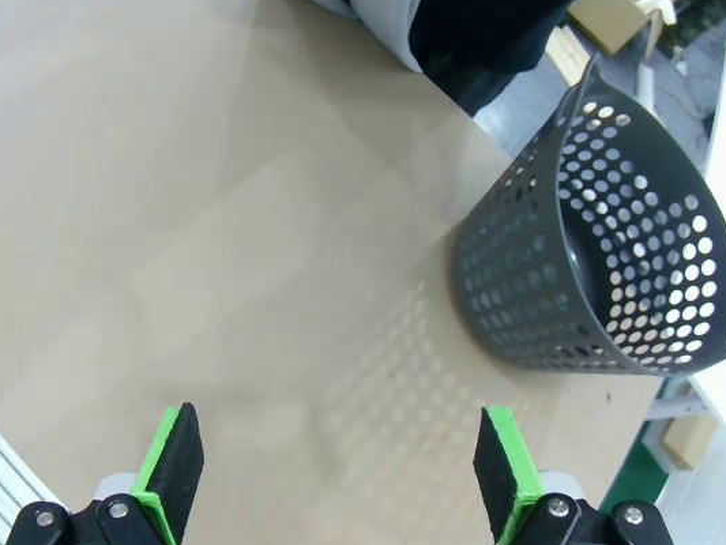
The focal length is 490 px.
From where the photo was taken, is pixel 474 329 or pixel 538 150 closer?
pixel 538 150

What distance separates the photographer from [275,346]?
1.403 ft

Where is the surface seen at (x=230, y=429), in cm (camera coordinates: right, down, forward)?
(-11.2, 13.4, 39.6)

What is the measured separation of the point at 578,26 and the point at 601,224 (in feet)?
7.58

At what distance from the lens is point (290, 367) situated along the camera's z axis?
42.8cm

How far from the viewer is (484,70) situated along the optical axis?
0.57 metres

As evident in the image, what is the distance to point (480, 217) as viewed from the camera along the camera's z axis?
44.7 cm

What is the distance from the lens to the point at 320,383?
43.2 cm

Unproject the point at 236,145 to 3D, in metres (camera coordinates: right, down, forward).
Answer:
(-0.124, -0.126, 0.467)

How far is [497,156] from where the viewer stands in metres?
0.57

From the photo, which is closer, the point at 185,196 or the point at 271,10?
the point at 185,196

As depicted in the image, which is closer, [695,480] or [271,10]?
[271,10]

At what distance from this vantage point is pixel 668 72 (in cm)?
252.1

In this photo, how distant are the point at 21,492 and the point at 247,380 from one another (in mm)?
232

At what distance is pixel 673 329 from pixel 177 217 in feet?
1.63

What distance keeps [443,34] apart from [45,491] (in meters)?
0.63

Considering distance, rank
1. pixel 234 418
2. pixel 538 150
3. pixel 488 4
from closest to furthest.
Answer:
pixel 538 150
pixel 234 418
pixel 488 4

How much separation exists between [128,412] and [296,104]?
34.7 cm

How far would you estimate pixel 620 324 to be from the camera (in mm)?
518

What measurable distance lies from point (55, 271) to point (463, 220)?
0.41m

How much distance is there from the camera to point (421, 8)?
0.52 meters

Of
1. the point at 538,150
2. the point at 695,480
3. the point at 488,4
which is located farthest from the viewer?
the point at 695,480

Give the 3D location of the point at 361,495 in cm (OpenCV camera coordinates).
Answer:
(0.0, 20.1, 41.6)
